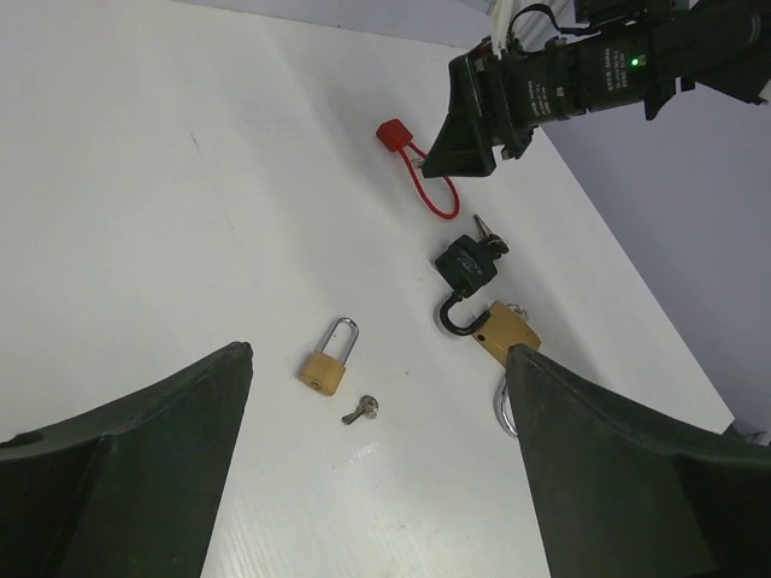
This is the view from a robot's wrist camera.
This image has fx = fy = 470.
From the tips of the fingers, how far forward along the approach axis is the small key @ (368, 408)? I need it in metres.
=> Close to 0.091 m.
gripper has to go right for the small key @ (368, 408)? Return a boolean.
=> false
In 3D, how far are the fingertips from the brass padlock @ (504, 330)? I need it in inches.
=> 13.8 in away.
